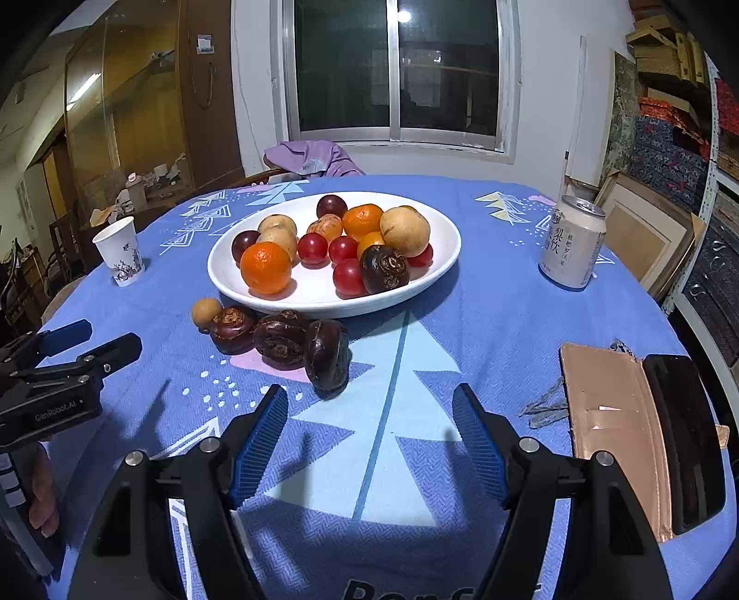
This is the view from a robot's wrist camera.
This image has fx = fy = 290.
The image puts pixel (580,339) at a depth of 19.7 cm.
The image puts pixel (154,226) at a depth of 45.4 cm.
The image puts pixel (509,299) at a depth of 24.2 cm.
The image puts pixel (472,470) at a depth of 13.0 cm.
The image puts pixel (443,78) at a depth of 99.1 cm.
